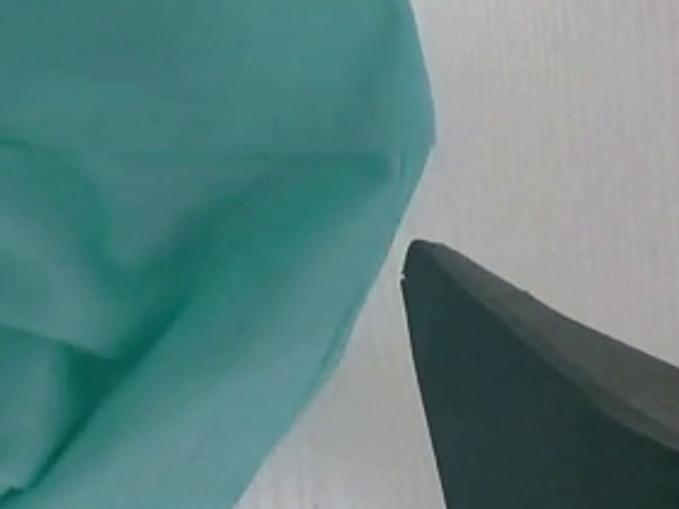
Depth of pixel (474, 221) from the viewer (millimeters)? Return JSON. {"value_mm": 250}
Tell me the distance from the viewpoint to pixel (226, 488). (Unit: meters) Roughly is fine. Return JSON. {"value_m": 0.25}
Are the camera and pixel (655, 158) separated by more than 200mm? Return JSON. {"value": true}
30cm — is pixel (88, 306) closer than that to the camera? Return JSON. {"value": true}
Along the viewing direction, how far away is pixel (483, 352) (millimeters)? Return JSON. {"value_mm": 121}
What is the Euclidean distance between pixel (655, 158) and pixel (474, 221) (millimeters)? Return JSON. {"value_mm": 49}
